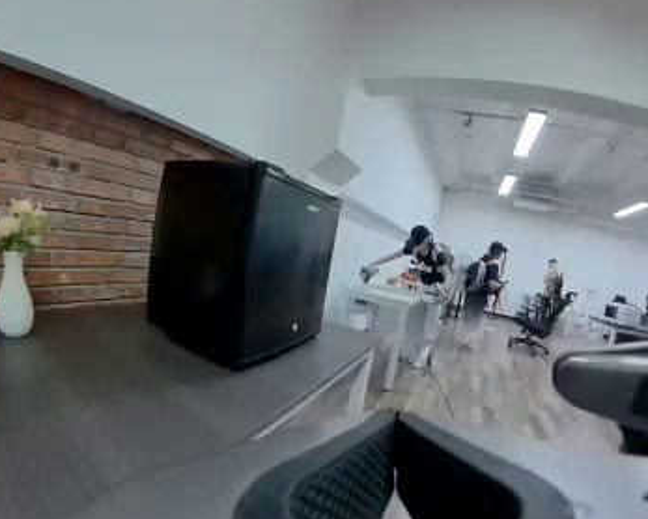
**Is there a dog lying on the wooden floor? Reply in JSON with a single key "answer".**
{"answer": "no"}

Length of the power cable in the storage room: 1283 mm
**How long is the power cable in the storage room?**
It is 1283 mm long.

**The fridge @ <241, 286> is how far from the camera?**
2.1 ft

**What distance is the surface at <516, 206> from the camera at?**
14.7 ft

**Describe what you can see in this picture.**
A black mini fridge stands on a dark grey table near a brick wall and a white vase of flowers, with people working in a bright white room in the background and a dark gripper in the foreground.

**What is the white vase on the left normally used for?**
It is normally used for holding and displaying flowers.

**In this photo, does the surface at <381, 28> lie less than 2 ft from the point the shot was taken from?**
no

